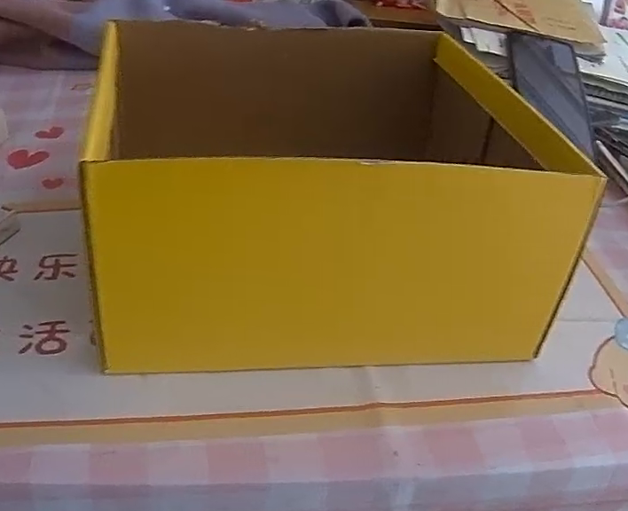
Question: When you look at this photo, can you tell me which of the two, the open yellow cardboard box near x=322, y=272 or the spot at pixel x=257, y=0, is positioned farther away from the camera that took it? Reply in plain English.
Answer: The spot at pixel x=257, y=0 is further.

Question: The spot at pixel x=549, y=84 — depth? Reply in plain English.
Answer: Somewhere near 60.1 centimetres.

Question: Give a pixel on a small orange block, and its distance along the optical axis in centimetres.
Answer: I don't see a small orange block.

Question: Tell me the distance between the camera and the spot at pixel x=184, y=208. Reply in plain English.
Answer: I'd say 26.6 centimetres.

